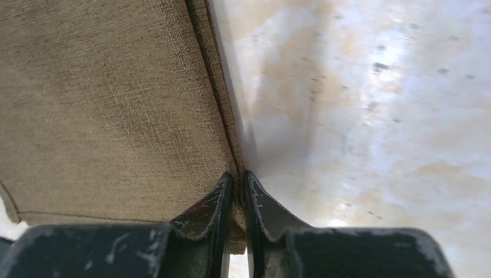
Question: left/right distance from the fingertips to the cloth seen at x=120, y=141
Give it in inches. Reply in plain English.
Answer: For the fingers to line up with the cloth seen at x=120, y=141, the hand should shift 3 inches left.

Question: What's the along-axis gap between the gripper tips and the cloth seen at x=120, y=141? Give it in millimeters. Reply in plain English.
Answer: To be level with the cloth seen at x=120, y=141, the gripper must still advance 22 millimeters.

